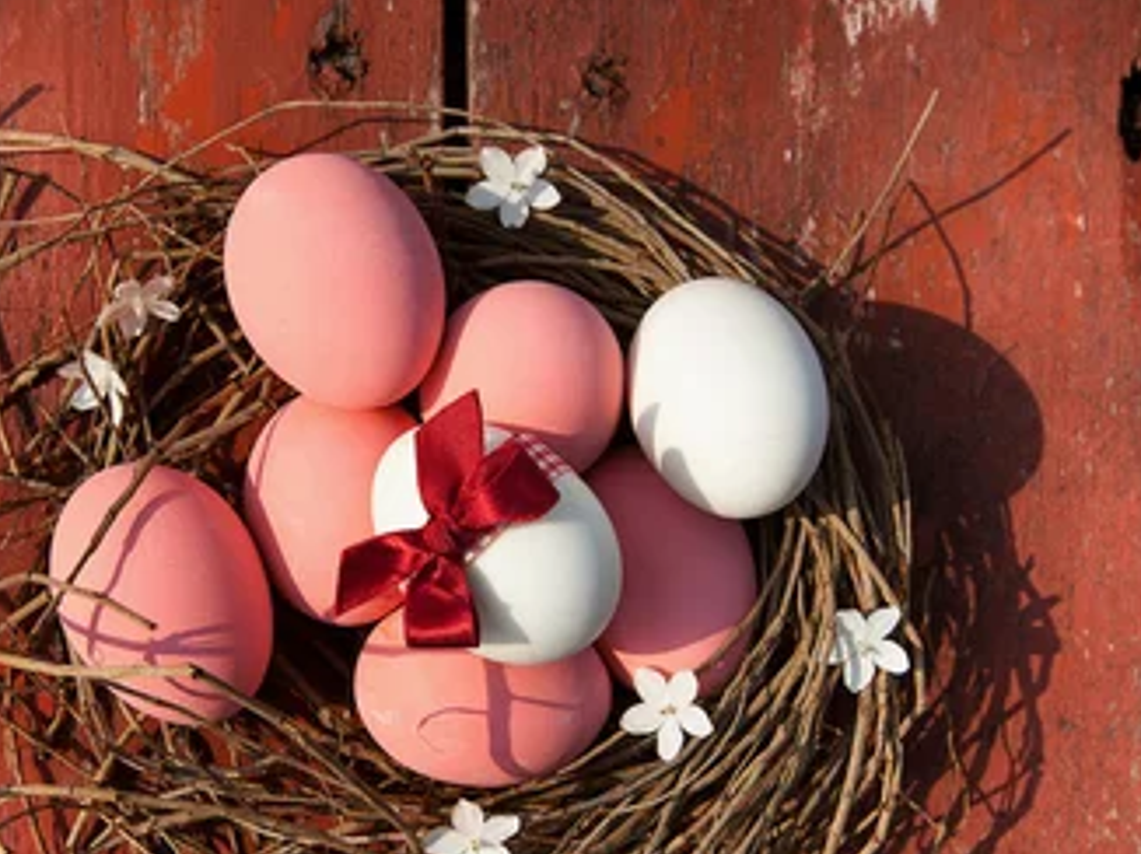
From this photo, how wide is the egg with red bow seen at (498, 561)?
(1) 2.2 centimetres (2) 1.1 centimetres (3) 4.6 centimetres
(3)
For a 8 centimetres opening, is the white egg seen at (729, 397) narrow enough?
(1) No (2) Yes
(2)
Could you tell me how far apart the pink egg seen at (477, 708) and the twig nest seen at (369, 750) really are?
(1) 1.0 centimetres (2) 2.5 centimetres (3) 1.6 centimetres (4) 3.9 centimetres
(4)
